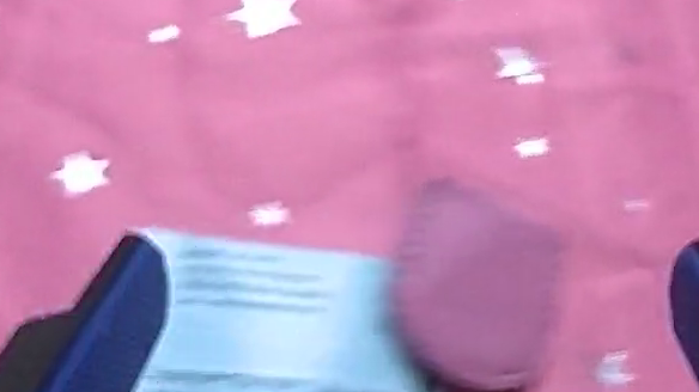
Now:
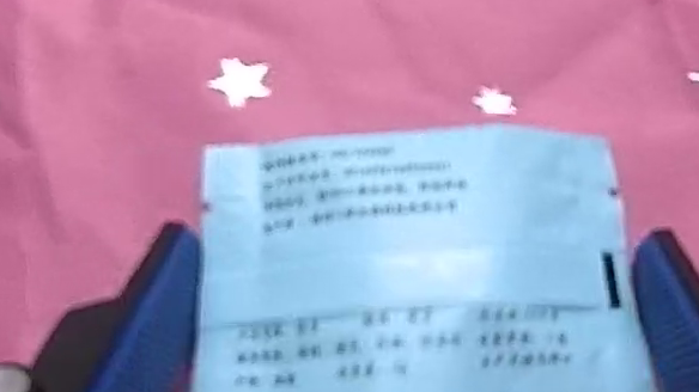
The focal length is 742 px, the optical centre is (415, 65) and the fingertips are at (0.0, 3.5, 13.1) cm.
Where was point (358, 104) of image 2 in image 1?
[166, 203]
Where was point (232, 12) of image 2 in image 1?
[79, 113]
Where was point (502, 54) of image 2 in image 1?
[280, 176]
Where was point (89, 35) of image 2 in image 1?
out of view
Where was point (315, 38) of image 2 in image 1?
[139, 145]
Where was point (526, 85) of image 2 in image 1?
[294, 204]
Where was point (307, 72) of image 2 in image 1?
[132, 171]
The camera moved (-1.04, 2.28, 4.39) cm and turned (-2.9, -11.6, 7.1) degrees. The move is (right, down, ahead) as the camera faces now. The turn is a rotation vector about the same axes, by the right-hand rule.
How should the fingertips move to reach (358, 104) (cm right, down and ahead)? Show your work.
In image 1: (166, 203)
Lens distortion: too large to triangulate
Depth by eye ≈ 13.8 cm
Right of the camera = (x − centre x) × depth ÷ focal length = (358 − 415) × 13.8 ÷ 742 = -1.1 cm
Down from the camera = (y − centre y) × depth ÷ focal length = (104 − 65) × 13.8 ÷ 742 = 0.7 cm
Offset = (right, down, depth) − fingertips = (-1.1, 0.7, 13.8) − (0.0, 3.5, 13.1) = (-1.1, -2.8, 0.7) cm
Between the fingers? no
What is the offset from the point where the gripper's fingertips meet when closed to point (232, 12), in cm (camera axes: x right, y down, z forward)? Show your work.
In image 1: (79, 113)
Lens distortion: too large to triangulate
Depth by eye ≈ 14.8 cm
Right of the camera = (x − centre x) × depth ÷ focal length = (232 − 415) × 14.8 ÷ 742 = -3.7 cm
Down from the camera = (y − centre y) × depth ÷ focal length = (12 − 65) × 14.8 ÷ 742 = -1.1 cm
Offset = (right, down, depth) − fingertips = (-3.7, -1.1, 14.8) − (0.0, 3.5, 13.1) = (-3.7, -4.6, 1.7) cm
Between the fingers? no
